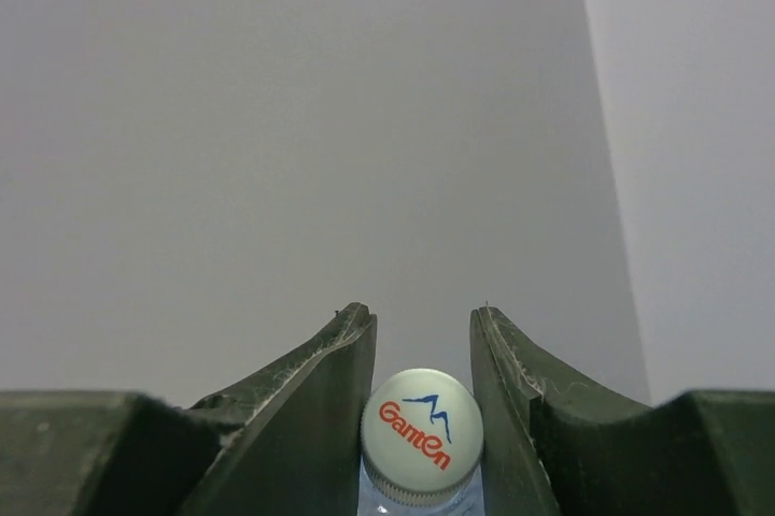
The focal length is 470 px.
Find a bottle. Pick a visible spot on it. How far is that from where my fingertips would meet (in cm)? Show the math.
Where the fingertips would meet: at (421, 314), depth: about 14.9 cm
Bottle: at (420, 478), depth: about 10.1 cm
Forward = object depth - fingertip depth = 10.1 - 14.9 = -4.8 cm
Right of the fingertips: about 0.1 cm
Down from the fingertips: about 3.0 cm
Straight-line distance = sqrt(forward^2 + right^2 + down^2) = sqrt((-4.8)^2 + 0.1^2 + 3.0^2) = 5.7 cm
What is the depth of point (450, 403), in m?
0.106
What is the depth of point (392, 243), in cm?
56.5
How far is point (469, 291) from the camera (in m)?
0.613
